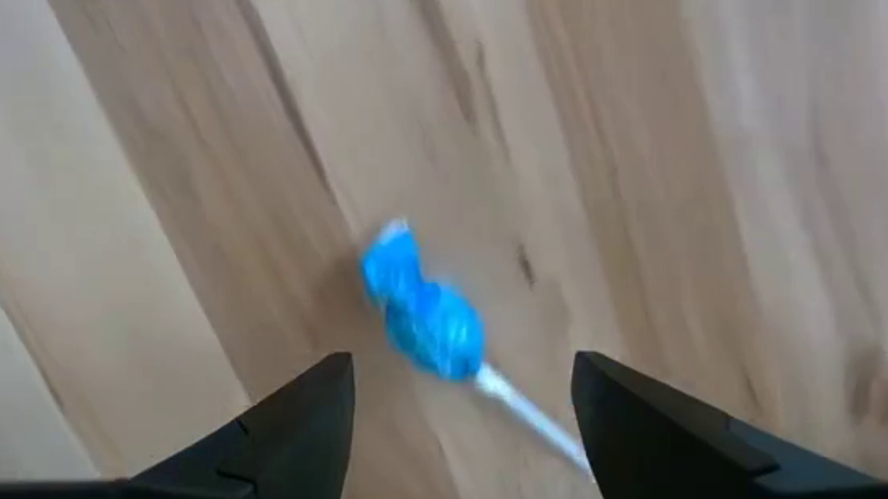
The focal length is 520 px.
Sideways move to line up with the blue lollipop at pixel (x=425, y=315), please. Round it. 1 centimeter left.
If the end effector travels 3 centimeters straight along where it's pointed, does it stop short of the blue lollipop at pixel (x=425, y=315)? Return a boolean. False
